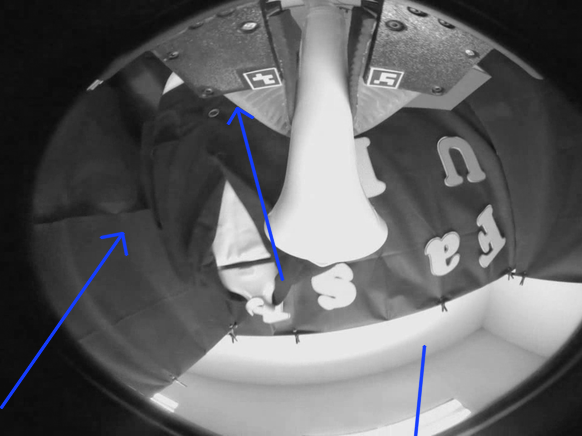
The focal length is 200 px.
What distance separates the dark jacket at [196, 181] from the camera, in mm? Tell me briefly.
The camera is 358 millimetres from the dark jacket at [196, 181].

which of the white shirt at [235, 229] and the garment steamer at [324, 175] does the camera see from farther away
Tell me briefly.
It would be the white shirt.

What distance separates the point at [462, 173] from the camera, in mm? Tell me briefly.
Estimated at 661 millimetres.

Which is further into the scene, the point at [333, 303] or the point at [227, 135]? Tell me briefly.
The point at [333, 303] is farther.

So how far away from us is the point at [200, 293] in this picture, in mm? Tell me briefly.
Its depth is about 703 millimetres.

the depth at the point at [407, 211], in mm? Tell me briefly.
The depth is 726 millimetres.

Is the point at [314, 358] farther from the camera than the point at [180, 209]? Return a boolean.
true

